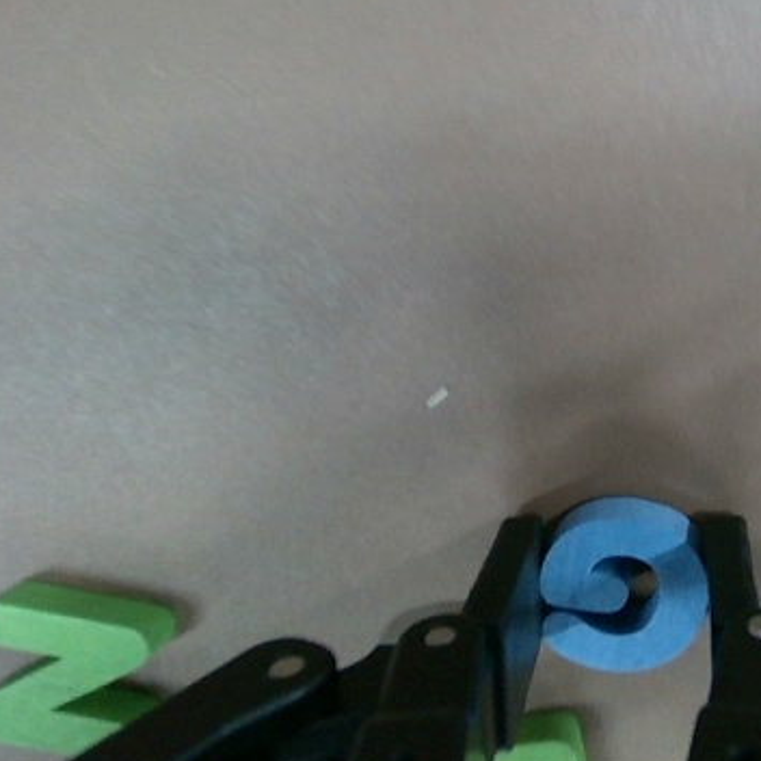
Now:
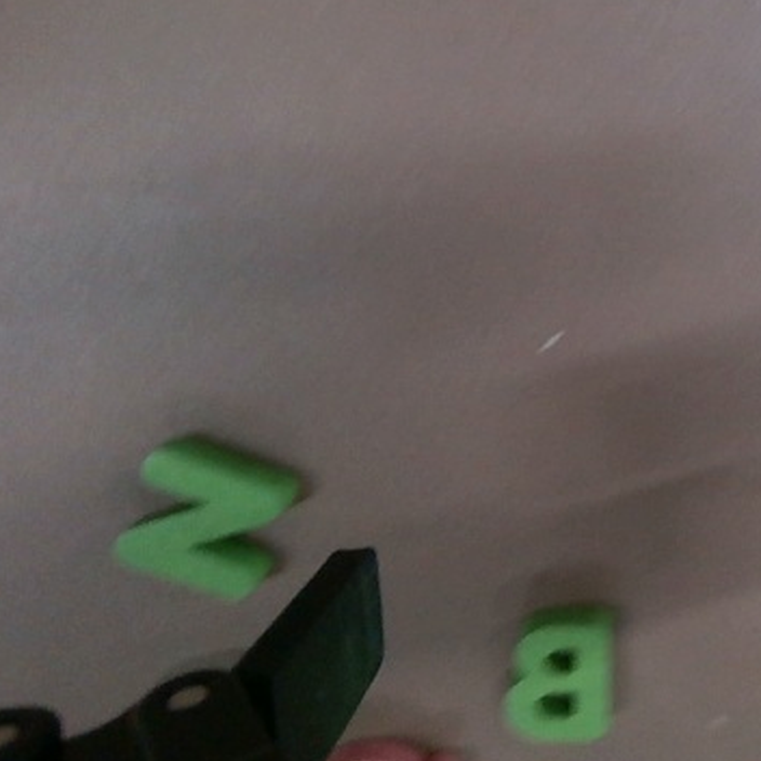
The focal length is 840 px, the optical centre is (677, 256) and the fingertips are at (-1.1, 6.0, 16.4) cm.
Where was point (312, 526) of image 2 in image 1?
[202, 659]
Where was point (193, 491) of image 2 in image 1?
[43, 645]
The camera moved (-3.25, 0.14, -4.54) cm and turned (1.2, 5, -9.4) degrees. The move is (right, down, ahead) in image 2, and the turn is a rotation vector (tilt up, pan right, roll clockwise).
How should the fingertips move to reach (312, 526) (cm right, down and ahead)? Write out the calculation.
Match in image 1: (202, 659)
Lens distortion: small
Corrected for the turn = (202, 659) rotated by (-1.2, -5, 9.4) degrees = (28, 610)
Shift in x = 28 - 312 = -284 px
Pixels from centre = 28 - 677 = -649 px
Depth = (focal length × move right - pixels from centre × move ahead) / shift = (840 × (-3.25) - (-649) × (-4.54)) / (-284) = (-2730 - 2946.46) / (-284) = -5676.46 / (-284) = 20.0 cm
Right of the camera = (x - centre x) × depth / focal length = (312 - 677) × 20.0 / 840 = -8.7 cm
Down from the camera = (y - centre y) × depth / focal length = (526 - 256) × 20.0 / 840 = 6.4 cm
From the fingertips = (right, down, depth) - fingertips = (-8.7, 6.4, 20.0) - (-1.1, 6.0, 16.4) = (-7.6, 0.4, 3.6) cm
Would the fingertips close on that exact spot? no
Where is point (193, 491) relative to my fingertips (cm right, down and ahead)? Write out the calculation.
Match in image 1: (43, 645)
Lens distortion: small
Corrected for the turn = (43, 645) rotated by (-1.2, -5, 9.4) degrees = (-151, 573)
Shift in x = -151 - 193 = -344 px
Pixels from centre = -151 - 677 = -828 px
Depth = (focal length × move right - pixels from centre × move ahead) / shift = (840 × (-3.25) - (-828) × (-4.54)) / (-344) = (-2730 - 3759.12) / (-344) = -6489.12 / (-344) = 18.9 cm
Right of the camera ≈ -11.0 cm
Down from the camera ≈ 5.4 cm
From the fingertips = (right, down, depth) - fingertips = (-11.0, 5.4, 18.9) - (-1.1, 6.0, 16.4) = (-9.9, -0.6, 2.5) cm
Would the fingertips close on that exact spot? no
